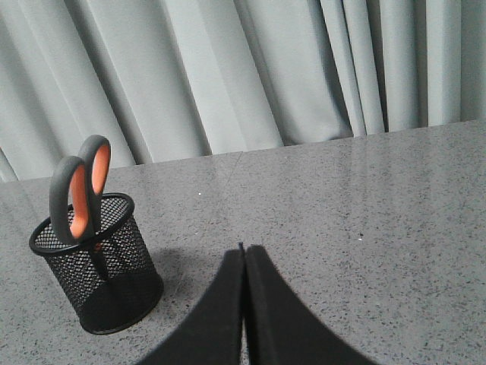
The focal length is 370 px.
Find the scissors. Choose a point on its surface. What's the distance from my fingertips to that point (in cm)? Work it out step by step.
Where the fingertips would meet: at (248, 275), depth ≈ 11.7 cm
Scissors: at (80, 174), depth ≈ 25.6 cm
Ahead = object depth − fingertip depth = 25.6 − 11.7 = 13.9 cm
Right of the fingertips ≈ -11.4 cm
Down from the fingertips ≈ -3.2 cm
Total distance = √(ahead² + right² + down²) = √(13.9² + (-11.4)² + (-3.2)²) = 18.3 cm
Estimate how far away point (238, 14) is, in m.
0.565
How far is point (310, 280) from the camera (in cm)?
33.4
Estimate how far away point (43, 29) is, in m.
0.598
